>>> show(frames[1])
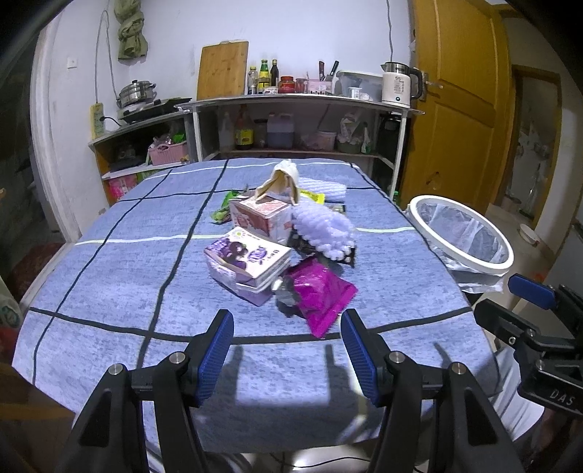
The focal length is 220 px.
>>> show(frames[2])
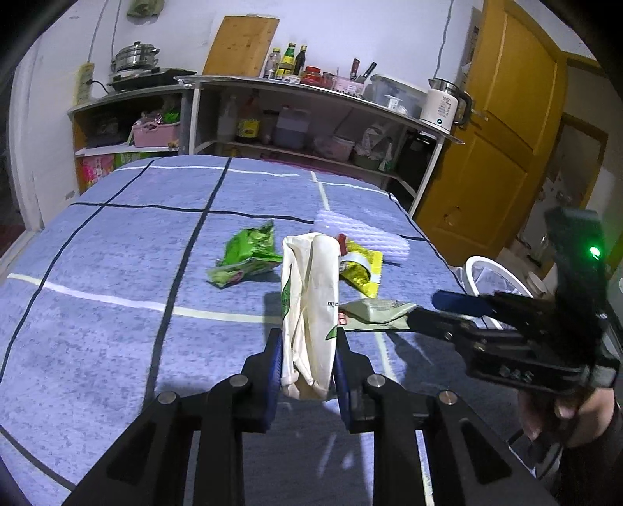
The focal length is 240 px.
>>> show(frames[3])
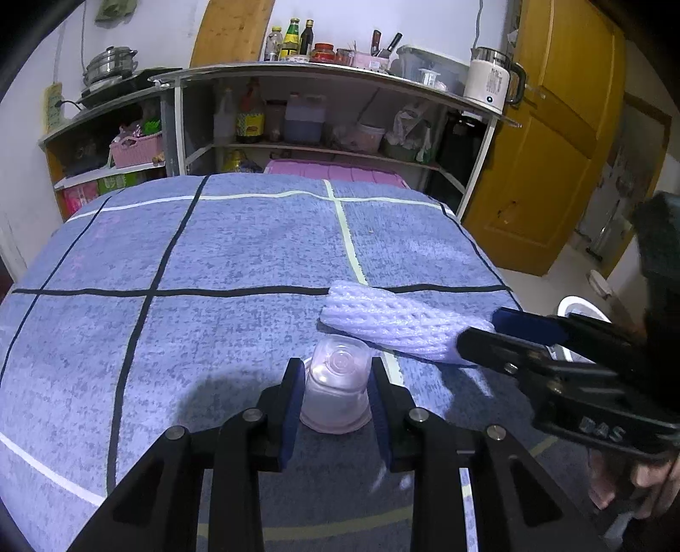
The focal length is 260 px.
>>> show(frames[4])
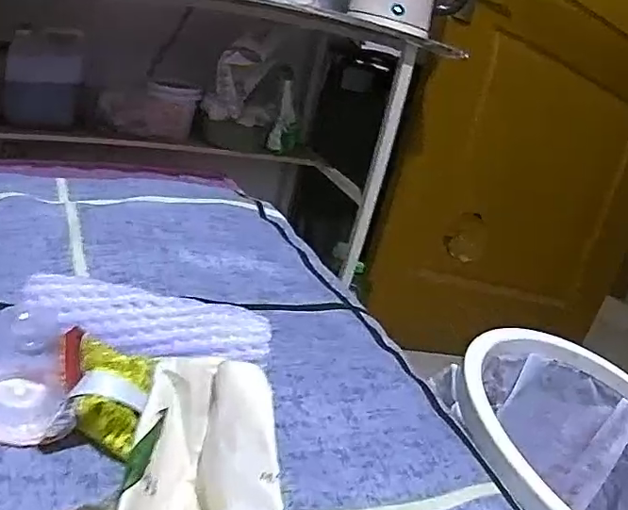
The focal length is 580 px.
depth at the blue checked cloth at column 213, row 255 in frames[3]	20.2 cm
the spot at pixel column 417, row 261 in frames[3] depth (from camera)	23.5 cm
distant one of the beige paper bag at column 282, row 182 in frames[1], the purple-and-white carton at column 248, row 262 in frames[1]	the beige paper bag
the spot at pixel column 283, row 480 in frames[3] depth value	10.1 cm
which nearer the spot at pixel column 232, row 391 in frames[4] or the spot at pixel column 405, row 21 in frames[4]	the spot at pixel column 232, row 391 in frames[4]
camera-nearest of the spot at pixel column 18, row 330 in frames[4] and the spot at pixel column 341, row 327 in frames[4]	the spot at pixel column 18, row 330 in frames[4]
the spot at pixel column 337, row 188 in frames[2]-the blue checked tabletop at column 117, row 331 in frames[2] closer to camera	the blue checked tabletop at column 117, row 331 in frames[2]
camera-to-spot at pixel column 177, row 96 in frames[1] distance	109.0 cm
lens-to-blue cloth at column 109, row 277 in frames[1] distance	21.1 cm
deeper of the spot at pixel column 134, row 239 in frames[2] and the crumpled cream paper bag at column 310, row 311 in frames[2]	the spot at pixel column 134, row 239 in frames[2]
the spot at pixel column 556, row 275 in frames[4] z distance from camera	150.7 cm
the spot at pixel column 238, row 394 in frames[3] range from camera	12.8 cm
